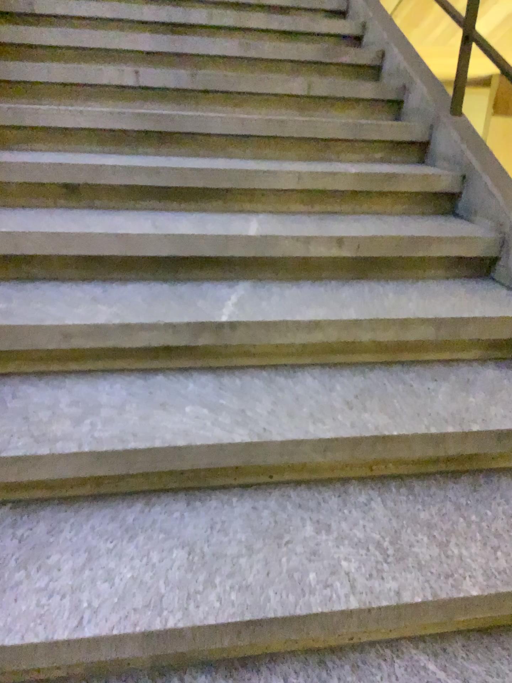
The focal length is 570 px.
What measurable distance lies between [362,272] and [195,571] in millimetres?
1104

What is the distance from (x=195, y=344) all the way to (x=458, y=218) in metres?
1.15

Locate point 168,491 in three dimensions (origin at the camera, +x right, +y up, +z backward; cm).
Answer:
(-20, -35, -129)

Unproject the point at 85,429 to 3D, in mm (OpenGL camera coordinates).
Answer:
(-366, -206, -1231)

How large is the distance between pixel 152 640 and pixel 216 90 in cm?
224

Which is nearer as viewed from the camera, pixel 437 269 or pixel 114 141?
pixel 437 269

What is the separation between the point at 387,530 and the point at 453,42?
3645 millimetres

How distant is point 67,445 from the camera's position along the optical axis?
1185 millimetres

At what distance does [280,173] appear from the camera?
2004 mm

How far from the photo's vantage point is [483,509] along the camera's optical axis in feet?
4.20

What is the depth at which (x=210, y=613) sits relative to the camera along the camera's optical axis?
39.3 inches

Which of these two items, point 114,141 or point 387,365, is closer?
point 387,365

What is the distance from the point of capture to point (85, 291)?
1.57 meters

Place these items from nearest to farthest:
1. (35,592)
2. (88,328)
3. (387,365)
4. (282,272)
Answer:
(35,592)
(88,328)
(387,365)
(282,272)

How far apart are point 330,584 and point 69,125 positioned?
1.84m

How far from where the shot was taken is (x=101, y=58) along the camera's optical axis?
2.54 m

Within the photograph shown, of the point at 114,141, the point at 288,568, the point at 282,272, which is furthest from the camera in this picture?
the point at 114,141

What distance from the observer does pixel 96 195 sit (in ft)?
6.57

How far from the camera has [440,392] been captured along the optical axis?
147cm

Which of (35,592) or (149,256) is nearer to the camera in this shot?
(35,592)

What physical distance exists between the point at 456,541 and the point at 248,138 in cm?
178

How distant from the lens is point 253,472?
1325mm

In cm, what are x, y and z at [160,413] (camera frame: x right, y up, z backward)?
(-22, -18, -131)
